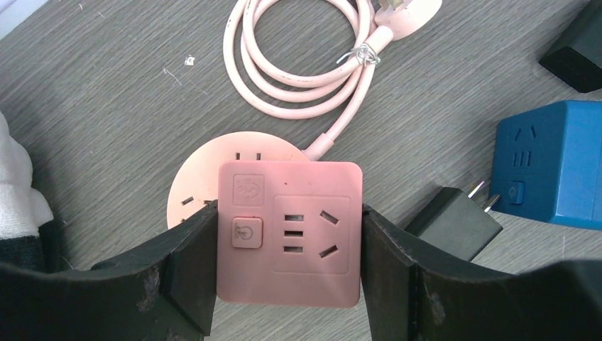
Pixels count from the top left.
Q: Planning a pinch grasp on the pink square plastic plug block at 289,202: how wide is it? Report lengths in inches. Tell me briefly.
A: The true width of the pink square plastic plug block at 289,202 is 2 inches.
